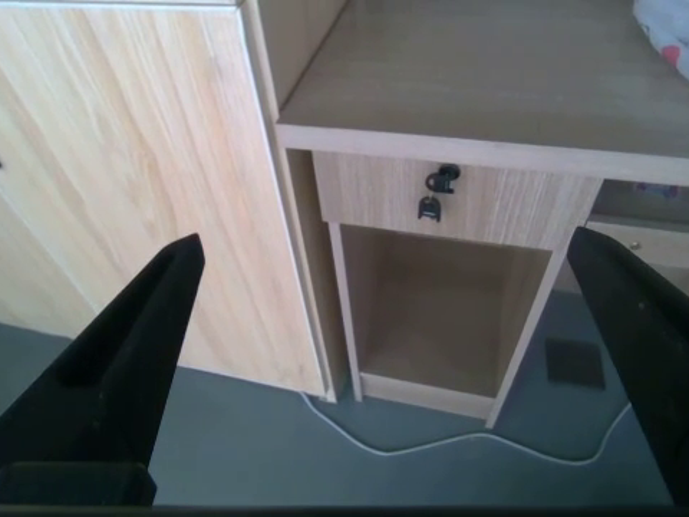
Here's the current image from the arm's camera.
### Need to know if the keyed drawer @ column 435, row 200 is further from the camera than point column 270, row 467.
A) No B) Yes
A)

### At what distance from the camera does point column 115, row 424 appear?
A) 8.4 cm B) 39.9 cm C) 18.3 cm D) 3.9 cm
A)

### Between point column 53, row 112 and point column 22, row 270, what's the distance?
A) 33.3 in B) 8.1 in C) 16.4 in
C)

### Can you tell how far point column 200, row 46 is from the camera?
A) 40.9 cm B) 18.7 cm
A)

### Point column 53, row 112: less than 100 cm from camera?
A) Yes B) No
A)

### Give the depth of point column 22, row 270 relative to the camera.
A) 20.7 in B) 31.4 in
B)

